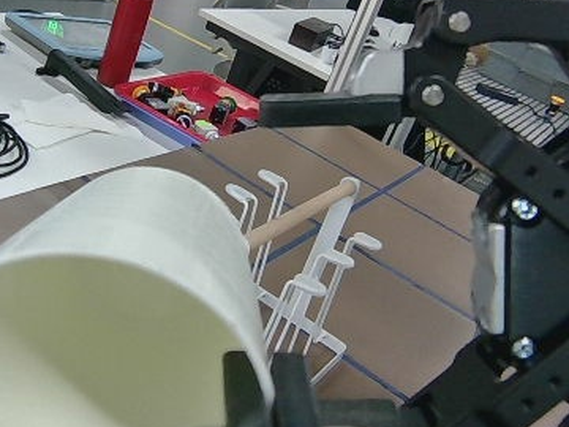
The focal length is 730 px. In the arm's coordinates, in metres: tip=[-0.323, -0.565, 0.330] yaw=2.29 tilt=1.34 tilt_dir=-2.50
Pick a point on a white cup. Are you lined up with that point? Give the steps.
White cup: pixel (73, 351)
Spot straight below the gripper: below the image
Error right in the image ≈ -0.045 m
Error up in the image ≈ 0.034 m
Image right, in the arm's axes = (cos(yaw), sin(yaw)) = (cos(2.29), sin(2.29)) = (-0.659, 0.752)
Image up, in the arm's axes = (-sin(yaw), cos(yaw)) = (-0.752, -0.659)
Move = error right × image right + error up × image up = -0.045 × (-0.659, 0.752) + 0.034 × (-0.752, -0.659) = (0.004, -0.056) m
Target = tip + move = (-0.323, -0.565) + (0.004, -0.056) = (-0.319, -0.621) m
Length of the move = √(0.004² + (-0.056)²) = 0.056 m
Lined up (within 0.02 m)? 0.056 ≥ 0.02, so no
